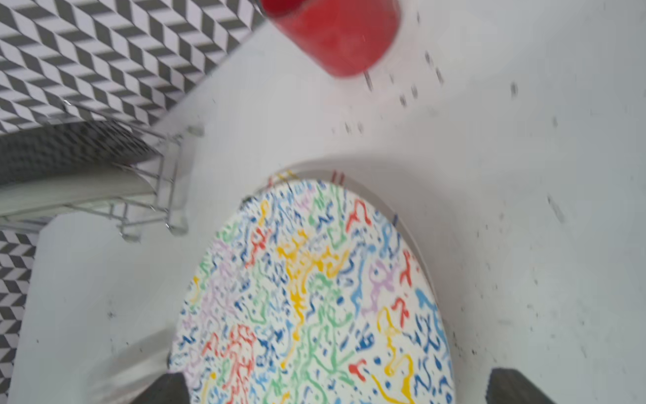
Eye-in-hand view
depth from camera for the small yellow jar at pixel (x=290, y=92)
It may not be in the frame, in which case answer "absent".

absent

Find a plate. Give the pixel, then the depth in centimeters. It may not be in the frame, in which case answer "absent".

(x=322, y=319), 21.5 cm

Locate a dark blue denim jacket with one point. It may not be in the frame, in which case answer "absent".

absent

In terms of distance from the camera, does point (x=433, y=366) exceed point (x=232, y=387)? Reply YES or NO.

YES.

